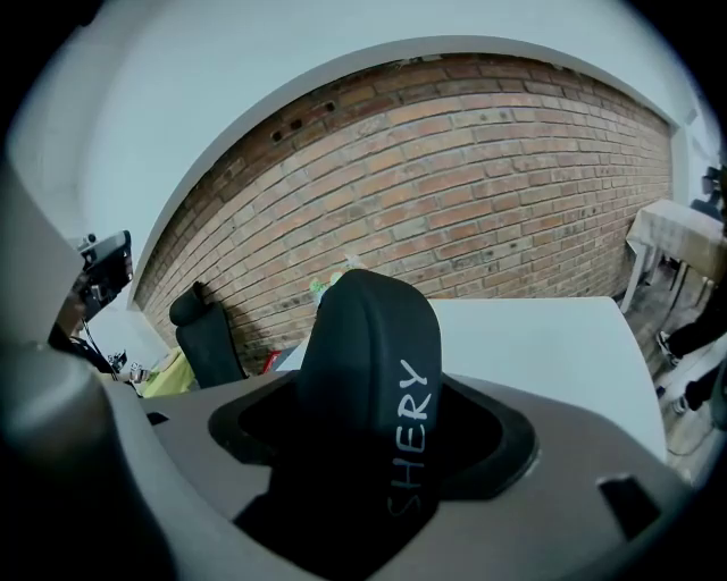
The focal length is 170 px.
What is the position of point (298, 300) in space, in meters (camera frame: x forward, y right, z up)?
(0.730, -0.286, -0.044)

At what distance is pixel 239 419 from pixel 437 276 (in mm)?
663

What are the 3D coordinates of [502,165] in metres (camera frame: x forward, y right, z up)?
(0.398, 0.460, 0.414)

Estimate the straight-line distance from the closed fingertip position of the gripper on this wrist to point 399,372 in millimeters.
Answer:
39

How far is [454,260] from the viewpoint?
0.580 m

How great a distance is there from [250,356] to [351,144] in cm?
128.8

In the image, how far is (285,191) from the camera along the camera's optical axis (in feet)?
1.691

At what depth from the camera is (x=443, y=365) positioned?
0.277 meters

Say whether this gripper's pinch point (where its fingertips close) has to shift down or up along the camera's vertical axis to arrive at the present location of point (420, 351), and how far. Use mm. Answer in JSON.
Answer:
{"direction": "up", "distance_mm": 19}

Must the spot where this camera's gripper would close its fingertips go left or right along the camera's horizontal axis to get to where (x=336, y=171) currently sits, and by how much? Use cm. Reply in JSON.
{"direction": "left", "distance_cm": 7.6}

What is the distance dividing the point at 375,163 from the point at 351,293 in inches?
20.80

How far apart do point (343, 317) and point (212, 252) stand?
0.915 m

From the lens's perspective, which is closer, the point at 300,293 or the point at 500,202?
the point at 500,202

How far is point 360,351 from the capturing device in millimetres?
83

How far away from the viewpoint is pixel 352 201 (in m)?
0.520

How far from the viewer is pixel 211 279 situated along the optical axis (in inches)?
28.86

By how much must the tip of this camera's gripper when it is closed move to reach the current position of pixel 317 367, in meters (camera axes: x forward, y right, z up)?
(-0.015, -0.019, 0.009)

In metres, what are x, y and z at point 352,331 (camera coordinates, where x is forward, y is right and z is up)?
(0.090, -0.005, -0.022)

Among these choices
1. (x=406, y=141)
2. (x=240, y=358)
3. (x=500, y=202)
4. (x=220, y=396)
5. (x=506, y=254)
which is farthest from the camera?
(x=240, y=358)

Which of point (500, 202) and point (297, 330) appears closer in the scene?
point (500, 202)

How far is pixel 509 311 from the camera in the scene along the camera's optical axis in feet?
0.996

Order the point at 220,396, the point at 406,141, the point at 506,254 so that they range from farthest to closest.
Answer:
1. the point at 506,254
2. the point at 406,141
3. the point at 220,396

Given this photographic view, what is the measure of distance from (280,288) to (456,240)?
727 mm

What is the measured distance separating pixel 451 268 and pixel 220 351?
1.111m

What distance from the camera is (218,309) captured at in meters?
0.709

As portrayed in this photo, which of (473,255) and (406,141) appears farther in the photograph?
(473,255)

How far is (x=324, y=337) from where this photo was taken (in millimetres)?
98
